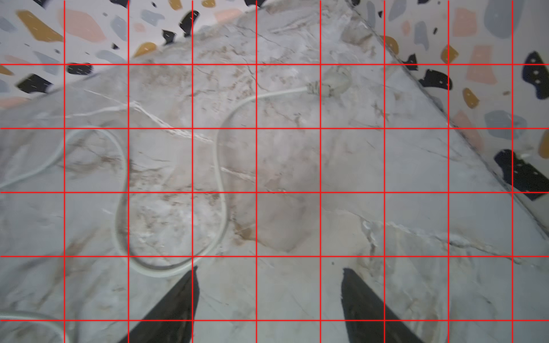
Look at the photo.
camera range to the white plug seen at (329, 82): 25.0 centimetres
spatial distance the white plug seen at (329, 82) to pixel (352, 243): 18.5 centimetres
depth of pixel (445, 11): 24.5 centimetres
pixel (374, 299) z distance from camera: 7.3 centimetres
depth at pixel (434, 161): 21.7 centimetres
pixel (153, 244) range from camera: 23.4 centimetres
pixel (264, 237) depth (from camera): 21.6 centimetres
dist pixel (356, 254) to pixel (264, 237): 9.8 centimetres
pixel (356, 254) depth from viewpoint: 19.5 centimetres
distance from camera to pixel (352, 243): 20.0 centimetres
